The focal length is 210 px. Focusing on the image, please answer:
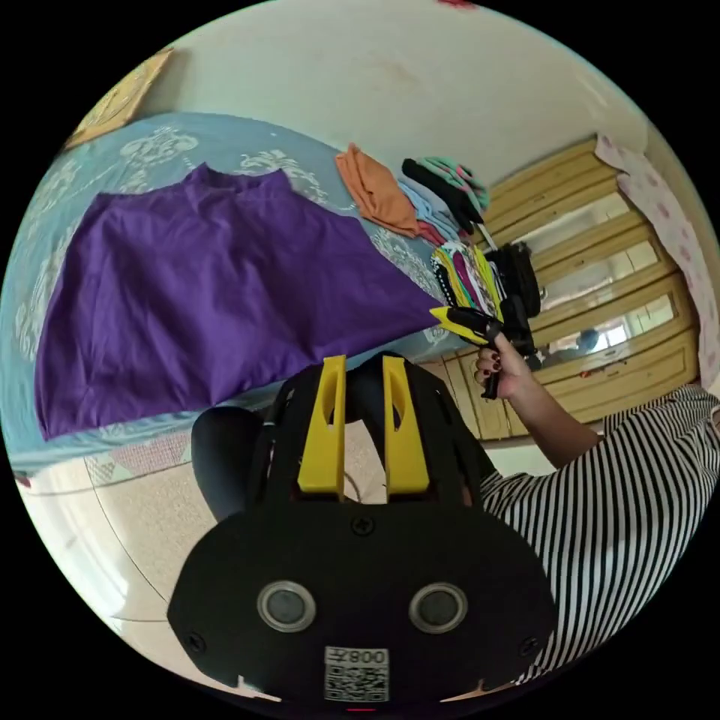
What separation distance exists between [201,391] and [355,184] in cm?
77.0

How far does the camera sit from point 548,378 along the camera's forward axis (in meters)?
1.112

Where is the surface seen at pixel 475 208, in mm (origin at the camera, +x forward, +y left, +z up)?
(696, -504, 691)

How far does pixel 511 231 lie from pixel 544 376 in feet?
3.418

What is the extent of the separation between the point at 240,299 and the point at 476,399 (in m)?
1.697

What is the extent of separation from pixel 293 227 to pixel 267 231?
0.197ft

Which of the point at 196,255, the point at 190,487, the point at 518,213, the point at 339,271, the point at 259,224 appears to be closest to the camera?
the point at 196,255

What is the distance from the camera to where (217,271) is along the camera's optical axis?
224 mm

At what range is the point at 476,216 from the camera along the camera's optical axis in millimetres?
730

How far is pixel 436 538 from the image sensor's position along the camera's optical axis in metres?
0.043

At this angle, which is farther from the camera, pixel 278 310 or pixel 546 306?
pixel 546 306

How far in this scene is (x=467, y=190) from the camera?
24.06 inches

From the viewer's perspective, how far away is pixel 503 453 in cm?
139.3

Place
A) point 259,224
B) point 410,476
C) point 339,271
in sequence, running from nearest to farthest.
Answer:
point 410,476, point 259,224, point 339,271

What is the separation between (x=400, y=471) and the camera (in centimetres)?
6.6

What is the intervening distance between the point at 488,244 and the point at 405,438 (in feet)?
5.347

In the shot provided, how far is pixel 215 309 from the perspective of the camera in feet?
0.712

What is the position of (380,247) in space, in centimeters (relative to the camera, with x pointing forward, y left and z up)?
(58.8, -5.6, 35.6)

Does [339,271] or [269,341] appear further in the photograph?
[339,271]

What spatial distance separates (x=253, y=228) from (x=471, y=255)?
30.52 inches

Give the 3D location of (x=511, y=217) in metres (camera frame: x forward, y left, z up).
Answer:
(1.023, -1.045, 1.019)

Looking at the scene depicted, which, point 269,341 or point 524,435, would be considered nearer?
point 269,341

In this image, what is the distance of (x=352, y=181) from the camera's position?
0.572 meters
